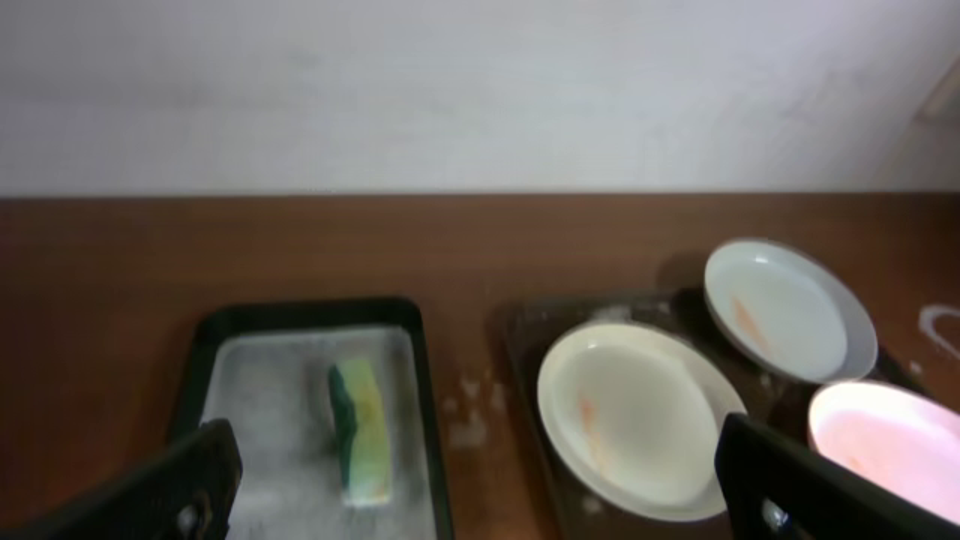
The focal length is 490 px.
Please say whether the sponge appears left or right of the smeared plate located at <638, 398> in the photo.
left
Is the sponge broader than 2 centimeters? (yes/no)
yes
